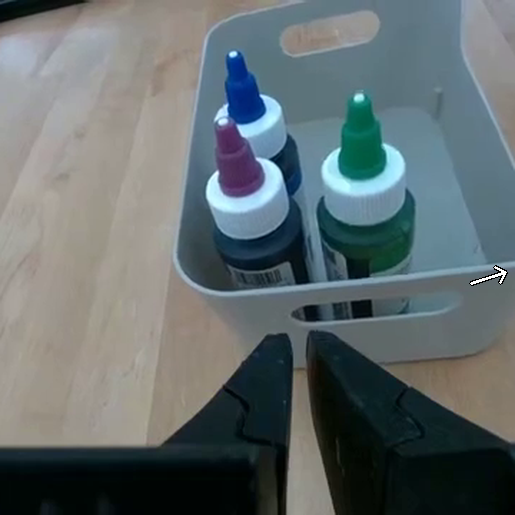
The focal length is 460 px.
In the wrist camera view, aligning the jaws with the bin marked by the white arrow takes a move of 7.1 centimetres right and 0.3 centimetres up.
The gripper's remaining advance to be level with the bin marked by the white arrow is 4.1 centimetres.
